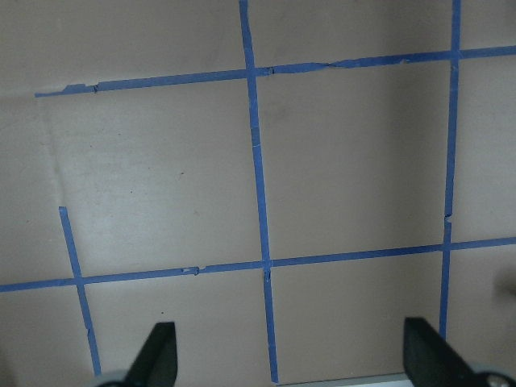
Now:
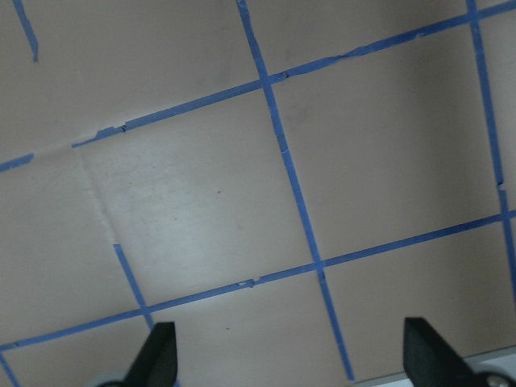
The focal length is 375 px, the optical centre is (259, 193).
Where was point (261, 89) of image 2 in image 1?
[245, 80]
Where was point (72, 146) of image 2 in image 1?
[35, 95]
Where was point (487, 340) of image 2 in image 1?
hidden
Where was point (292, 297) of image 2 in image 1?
[235, 291]
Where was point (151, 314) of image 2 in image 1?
[85, 285]
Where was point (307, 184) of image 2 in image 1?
[271, 182]
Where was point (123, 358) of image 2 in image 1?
[46, 327]
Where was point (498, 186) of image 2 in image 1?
[446, 218]
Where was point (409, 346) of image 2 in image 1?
on the gripper
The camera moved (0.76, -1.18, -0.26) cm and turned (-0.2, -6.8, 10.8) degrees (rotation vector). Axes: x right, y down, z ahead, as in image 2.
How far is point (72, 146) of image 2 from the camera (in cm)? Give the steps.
Same point in image 1: (35, 95)
Lens distortion: small
Without the rotation = (35, 95) rotated by (0.2, 6.8, -10.8) degrees = (78, 137)
Shift in y = 137 − 146 = -9 px, too small to triangulate
Depth ≈ 46.2 cm
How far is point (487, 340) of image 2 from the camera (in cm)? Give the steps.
Same point in image 1: hidden, so can't triangulate
Depth ≈ 51.4 cm
